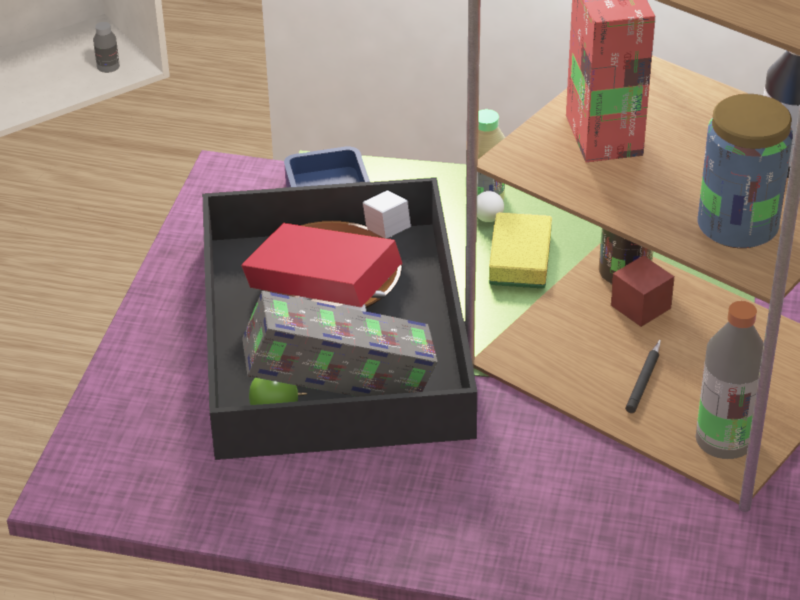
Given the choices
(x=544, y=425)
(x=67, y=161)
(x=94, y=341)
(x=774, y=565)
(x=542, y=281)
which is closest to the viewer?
(x=774, y=565)

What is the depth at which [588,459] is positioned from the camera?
2.152 m

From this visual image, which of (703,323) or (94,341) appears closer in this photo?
(703,323)

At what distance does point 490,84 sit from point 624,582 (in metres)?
1.035

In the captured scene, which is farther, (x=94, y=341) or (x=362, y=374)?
(x=94, y=341)

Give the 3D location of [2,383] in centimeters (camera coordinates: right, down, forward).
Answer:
(-66.7, 14.0, 318.3)

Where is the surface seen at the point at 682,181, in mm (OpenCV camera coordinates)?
(304, -128, 2044)

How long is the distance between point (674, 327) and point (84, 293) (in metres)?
1.378

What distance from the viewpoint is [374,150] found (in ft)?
9.735

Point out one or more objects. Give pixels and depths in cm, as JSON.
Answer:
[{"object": "bottle", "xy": [730, 384], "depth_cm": 206.3}]

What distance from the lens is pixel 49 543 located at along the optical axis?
2911 millimetres

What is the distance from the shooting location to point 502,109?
2.860 metres

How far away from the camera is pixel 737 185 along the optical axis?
1899mm

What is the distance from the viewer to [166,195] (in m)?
3.566

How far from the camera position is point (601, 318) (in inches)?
91.34

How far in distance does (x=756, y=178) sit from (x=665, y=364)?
41.8cm

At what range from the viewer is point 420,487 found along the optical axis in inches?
83.56

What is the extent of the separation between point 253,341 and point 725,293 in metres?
0.615
